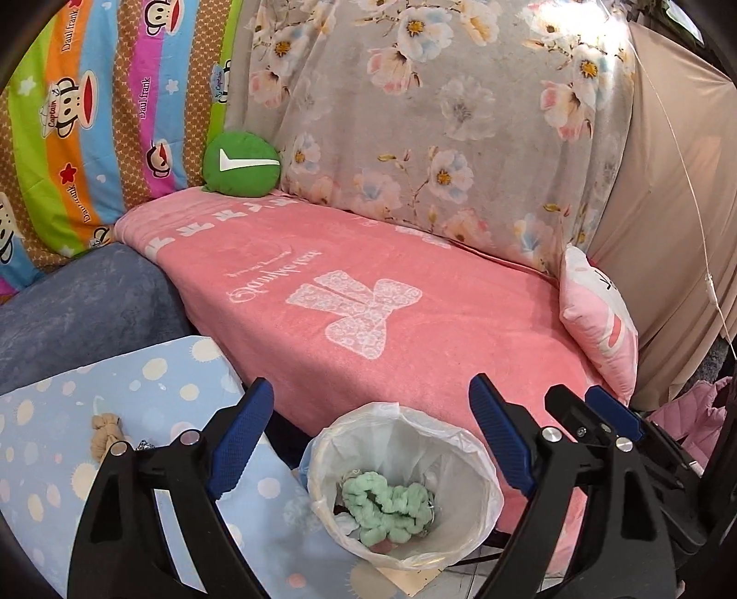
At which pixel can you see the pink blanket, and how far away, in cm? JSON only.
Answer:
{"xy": [392, 300], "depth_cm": 60.5}

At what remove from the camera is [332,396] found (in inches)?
17.88

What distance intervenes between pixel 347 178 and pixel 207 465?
105.8cm

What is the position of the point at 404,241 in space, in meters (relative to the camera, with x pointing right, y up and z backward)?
(0.113, 0.183, -0.888)

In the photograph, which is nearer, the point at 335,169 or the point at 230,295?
the point at 230,295

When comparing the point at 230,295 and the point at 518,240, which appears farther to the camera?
the point at 518,240

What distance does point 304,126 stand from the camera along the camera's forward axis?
931 millimetres

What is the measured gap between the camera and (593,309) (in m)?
0.505

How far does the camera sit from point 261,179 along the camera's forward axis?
1.050 meters

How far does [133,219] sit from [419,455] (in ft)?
3.526

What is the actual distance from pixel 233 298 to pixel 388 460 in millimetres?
420

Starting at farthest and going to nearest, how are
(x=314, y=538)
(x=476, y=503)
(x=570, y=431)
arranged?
1. (x=476, y=503)
2. (x=314, y=538)
3. (x=570, y=431)

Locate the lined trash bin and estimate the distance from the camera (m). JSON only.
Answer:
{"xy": [406, 483], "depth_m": 0.450}

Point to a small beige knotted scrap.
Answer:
[105,436]

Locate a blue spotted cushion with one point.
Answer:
(69, 437)

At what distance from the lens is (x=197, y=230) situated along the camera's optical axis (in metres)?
0.713

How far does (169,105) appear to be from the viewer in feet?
2.078

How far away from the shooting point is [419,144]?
81.1 cm

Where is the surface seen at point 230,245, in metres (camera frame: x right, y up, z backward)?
(-0.364, 0.140, -0.672)

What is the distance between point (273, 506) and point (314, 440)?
0.355 ft

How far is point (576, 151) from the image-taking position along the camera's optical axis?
0.593m
